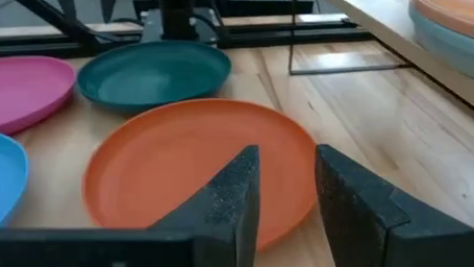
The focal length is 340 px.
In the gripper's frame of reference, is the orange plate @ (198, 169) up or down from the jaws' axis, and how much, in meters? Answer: Down: 0.120 meters
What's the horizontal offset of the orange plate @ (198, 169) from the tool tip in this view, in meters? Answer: Left: 0.070 meters
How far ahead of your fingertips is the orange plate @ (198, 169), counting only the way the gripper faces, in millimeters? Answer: Roughly 180 millimeters
